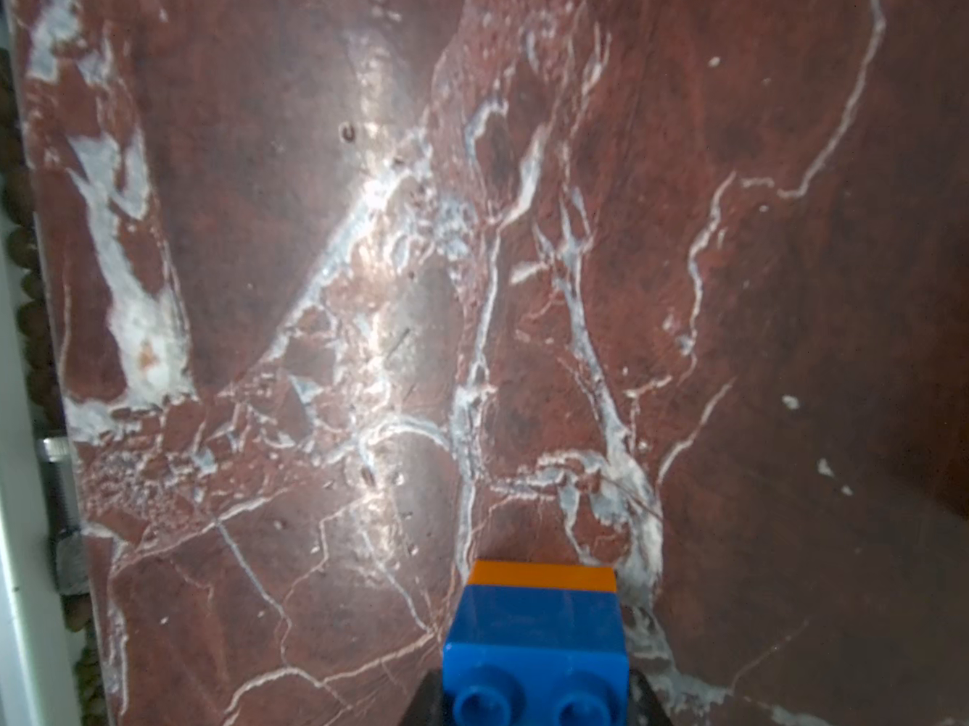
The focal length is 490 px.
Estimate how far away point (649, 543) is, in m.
0.11
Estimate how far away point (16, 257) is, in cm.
11.7
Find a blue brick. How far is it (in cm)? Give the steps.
Position in the image: (534, 669)
Edge pixels: (447, 703), (625, 713)
Span in pixels = √((625 - 447)² + (713 - 703)²) = 178 px
True span ≈ 3.0 cm
Depth = focal length × true span / span in pixels = 490 × 3.0 / 178 = 8.3 cm
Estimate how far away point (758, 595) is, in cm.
10.8
